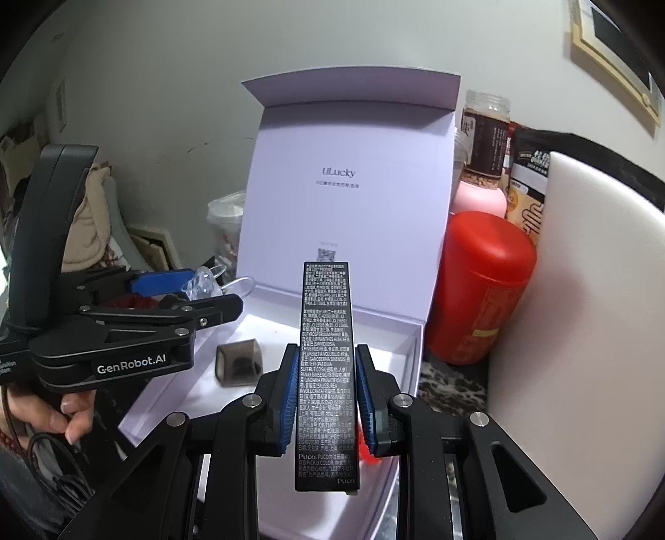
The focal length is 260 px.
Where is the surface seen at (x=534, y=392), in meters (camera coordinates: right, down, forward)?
(0.164, 0.087, 0.140)

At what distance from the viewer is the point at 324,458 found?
0.270 ft

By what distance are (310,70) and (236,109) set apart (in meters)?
0.334

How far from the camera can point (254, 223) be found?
11.13 inches

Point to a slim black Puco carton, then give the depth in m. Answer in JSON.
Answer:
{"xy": [326, 374], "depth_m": 0.105}

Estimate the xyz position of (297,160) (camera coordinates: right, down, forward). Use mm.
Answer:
(-33, -135, 255)

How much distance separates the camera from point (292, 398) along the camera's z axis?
0.089 metres

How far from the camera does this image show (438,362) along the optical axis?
269 millimetres

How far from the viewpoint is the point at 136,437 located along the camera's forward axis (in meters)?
0.154

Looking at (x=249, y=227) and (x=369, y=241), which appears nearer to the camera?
(x=369, y=241)

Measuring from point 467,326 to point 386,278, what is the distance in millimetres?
95

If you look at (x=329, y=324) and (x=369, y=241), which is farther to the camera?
(x=369, y=241)

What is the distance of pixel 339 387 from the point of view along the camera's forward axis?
0.101m

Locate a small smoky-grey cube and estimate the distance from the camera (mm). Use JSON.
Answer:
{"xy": [239, 362], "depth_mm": 234}

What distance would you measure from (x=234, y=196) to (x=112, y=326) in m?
0.280

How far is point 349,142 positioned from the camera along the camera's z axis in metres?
0.235

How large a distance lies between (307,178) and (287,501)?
0.312 m

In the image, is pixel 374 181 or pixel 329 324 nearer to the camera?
pixel 329 324

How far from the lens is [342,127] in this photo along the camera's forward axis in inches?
9.23
